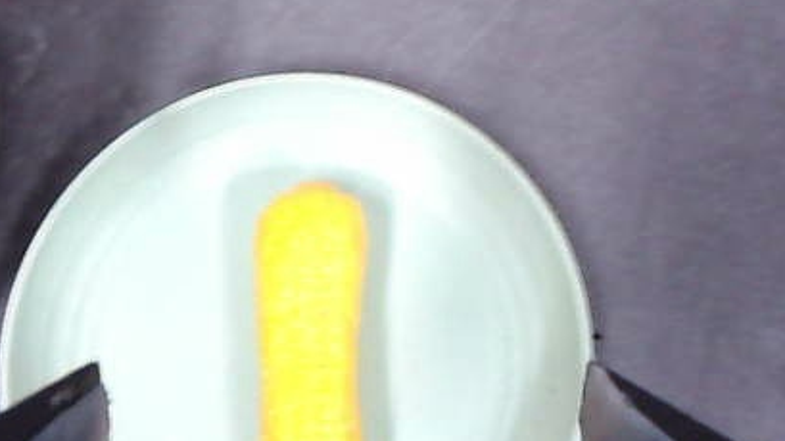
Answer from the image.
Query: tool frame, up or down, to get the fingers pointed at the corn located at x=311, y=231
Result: In the gripper's own frame, pointing straight at the corn located at x=311, y=231 requires the gripper to move down.
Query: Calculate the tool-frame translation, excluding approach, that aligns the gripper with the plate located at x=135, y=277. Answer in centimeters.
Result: Shift 7.8 centimetres to the left and 6.5 centimetres down.
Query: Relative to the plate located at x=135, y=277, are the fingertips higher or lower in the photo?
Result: The fingertips are lower in the photo.
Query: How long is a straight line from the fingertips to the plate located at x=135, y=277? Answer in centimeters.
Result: Something like 20.5 centimetres.
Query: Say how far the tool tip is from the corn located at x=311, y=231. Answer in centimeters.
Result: It's 16.0 centimetres.
